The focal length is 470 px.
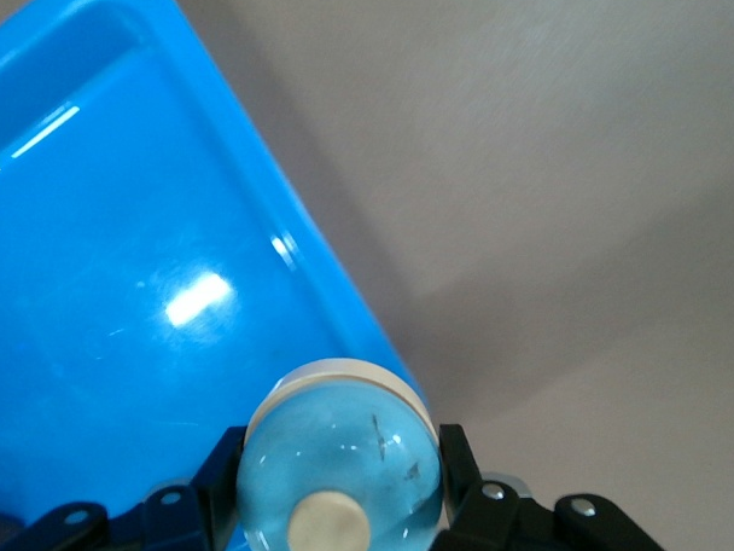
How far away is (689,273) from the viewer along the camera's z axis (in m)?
0.21

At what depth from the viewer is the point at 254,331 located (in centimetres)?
23.6

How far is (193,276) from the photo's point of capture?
0.24m

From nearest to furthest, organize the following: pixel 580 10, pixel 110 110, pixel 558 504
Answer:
pixel 558 504 < pixel 580 10 < pixel 110 110

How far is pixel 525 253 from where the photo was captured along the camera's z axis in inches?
8.74

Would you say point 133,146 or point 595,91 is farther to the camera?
point 133,146

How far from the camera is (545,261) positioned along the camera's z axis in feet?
0.73

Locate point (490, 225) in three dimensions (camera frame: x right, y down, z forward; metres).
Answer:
(0.059, -0.024, 0.222)

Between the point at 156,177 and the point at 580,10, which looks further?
the point at 156,177

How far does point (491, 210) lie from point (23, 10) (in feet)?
0.73

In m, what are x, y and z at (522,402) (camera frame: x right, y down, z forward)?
(0.077, 0.063, 0.230)

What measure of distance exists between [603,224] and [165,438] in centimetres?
24.6

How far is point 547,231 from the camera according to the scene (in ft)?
0.72

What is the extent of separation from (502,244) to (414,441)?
0.13 metres

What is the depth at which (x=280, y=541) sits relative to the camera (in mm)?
118

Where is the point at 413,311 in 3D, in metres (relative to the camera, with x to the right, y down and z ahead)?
(0.023, 0.018, 0.231)

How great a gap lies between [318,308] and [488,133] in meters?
0.12

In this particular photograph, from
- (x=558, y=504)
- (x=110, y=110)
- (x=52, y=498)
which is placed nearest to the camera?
(x=558, y=504)

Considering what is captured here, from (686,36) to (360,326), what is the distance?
194 millimetres

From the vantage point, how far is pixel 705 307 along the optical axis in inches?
8.50

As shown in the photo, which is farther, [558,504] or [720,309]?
[720,309]

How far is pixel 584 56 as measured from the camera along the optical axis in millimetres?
209

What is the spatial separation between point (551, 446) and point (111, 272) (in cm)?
24.0
